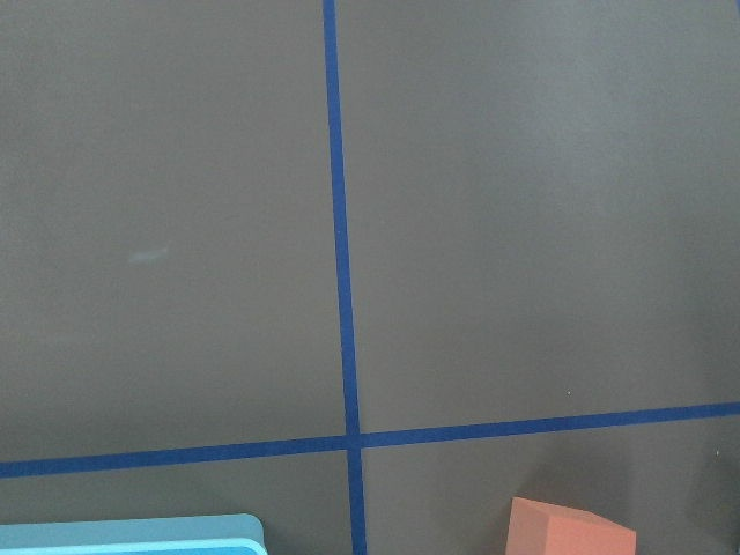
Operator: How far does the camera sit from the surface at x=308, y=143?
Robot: 38.6 cm.
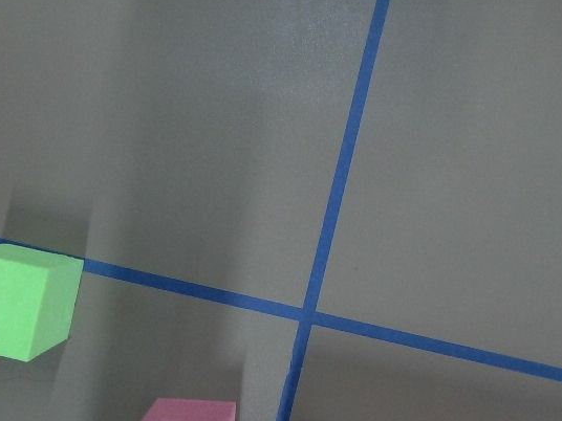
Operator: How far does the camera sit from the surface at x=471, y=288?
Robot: 36.6 cm.
